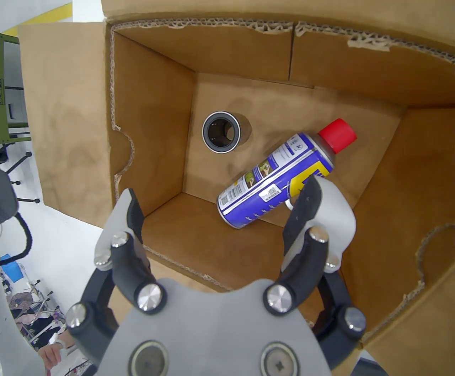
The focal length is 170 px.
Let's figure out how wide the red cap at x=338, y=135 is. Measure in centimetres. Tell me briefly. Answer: In reality, the red cap at x=338, y=135 is 3 cm wide.
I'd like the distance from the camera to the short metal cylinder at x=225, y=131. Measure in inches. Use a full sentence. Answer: The camera sees the short metal cylinder at x=225, y=131 at a depth of 10 in.
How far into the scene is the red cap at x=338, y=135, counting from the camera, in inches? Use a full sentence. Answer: Relative to the camera, the red cap at x=338, y=135 sits at a depth of 7 in.
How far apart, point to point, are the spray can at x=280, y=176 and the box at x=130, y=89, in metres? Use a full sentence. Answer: Going straight from the spray can at x=280, y=176 to the box at x=130, y=89 covers 0.19 m.
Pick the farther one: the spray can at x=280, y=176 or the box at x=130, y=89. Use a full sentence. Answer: Measured from the camera, the farther of the spray can at x=280, y=176 and the box at x=130, y=89 is the spray can.
